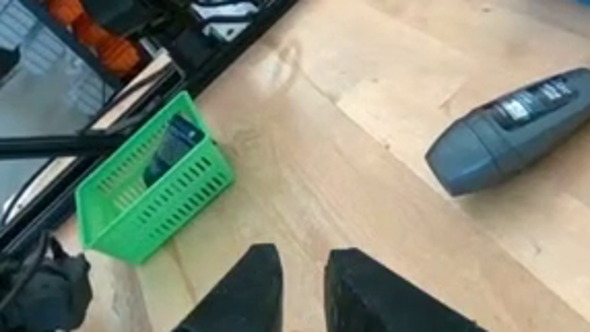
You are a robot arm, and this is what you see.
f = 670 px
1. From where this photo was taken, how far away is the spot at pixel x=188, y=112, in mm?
622 millimeters
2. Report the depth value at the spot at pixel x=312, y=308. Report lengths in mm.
444 millimeters
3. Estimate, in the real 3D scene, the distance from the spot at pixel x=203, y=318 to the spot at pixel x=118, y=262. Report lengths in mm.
581 millimeters
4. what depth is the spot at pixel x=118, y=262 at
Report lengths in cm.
63.0 centimeters
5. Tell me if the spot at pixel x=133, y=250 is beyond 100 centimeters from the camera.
no
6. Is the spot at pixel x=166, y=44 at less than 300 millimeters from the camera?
no
